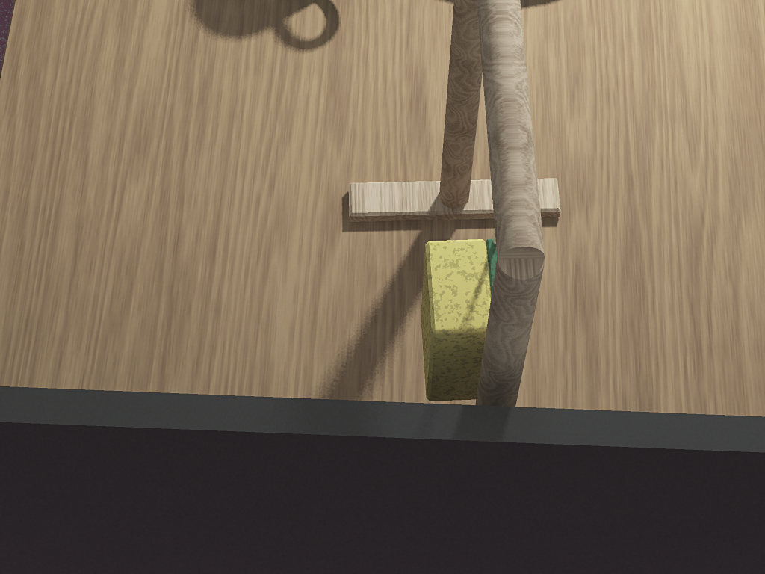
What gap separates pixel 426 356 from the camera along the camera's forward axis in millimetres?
885

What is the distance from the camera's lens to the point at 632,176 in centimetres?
119.6

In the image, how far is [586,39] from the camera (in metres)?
1.260

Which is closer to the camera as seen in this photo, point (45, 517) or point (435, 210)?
point (45, 517)

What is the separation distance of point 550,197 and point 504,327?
16.20 inches

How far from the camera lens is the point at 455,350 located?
85.1 centimetres

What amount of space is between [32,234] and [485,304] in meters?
0.460

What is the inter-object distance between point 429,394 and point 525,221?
0.643 feet

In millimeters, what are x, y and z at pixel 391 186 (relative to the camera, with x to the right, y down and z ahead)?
(7, -77, 1175)

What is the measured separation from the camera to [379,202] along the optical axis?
1168 millimetres

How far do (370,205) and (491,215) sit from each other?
0.300ft

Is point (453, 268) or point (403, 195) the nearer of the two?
point (453, 268)

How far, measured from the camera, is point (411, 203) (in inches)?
45.98

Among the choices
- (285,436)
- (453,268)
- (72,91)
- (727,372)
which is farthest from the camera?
(72,91)

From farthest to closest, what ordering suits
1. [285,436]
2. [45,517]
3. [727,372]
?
[727,372] > [45,517] > [285,436]

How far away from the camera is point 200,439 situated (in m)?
0.798

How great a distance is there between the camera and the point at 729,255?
3.813 feet

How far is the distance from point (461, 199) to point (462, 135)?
0.283ft

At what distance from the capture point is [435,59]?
1.248 m

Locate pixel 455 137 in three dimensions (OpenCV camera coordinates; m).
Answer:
(0.051, -0.105, 1.085)

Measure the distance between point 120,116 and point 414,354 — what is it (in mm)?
310

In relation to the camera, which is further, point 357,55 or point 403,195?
point 357,55

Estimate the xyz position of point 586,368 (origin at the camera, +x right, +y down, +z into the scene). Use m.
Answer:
(0.148, 0.059, 1.116)
